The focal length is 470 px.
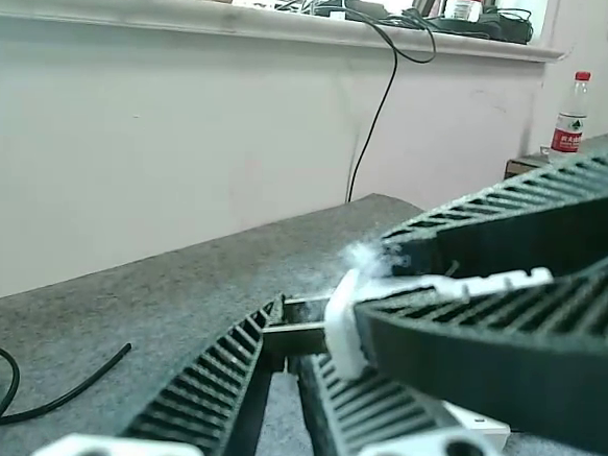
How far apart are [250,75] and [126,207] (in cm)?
21.7

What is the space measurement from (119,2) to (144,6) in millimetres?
24

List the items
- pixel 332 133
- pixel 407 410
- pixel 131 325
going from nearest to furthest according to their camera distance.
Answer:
pixel 407 410, pixel 131 325, pixel 332 133

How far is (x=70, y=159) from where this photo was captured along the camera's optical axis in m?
0.473

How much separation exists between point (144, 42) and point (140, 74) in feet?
0.105

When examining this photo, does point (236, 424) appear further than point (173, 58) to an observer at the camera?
No

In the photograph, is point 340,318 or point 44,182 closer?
point 340,318

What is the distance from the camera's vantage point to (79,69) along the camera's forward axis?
0.454 meters

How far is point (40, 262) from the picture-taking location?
0.482 meters

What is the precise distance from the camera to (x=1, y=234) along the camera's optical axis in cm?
45.2

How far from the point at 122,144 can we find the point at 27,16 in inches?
5.58

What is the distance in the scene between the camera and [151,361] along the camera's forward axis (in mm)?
386

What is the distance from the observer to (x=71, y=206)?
19.17 inches

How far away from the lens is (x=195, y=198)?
1.902 ft

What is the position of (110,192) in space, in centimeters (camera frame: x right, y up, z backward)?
(-20.7, 3.8, -50.8)

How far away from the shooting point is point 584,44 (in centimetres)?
113.2

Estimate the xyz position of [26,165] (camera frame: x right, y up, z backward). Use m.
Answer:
(-0.260, 0.059, -0.449)

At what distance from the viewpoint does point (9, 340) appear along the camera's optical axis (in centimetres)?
40.5

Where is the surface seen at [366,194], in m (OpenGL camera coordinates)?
(0.107, 0.057, -0.800)

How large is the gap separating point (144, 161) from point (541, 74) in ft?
3.027

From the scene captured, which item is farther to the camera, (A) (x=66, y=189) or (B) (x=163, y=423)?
(A) (x=66, y=189)

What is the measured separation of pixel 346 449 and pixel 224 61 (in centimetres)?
53.7

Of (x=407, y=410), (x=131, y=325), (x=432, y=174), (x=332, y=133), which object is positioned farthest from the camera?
(x=432, y=174)
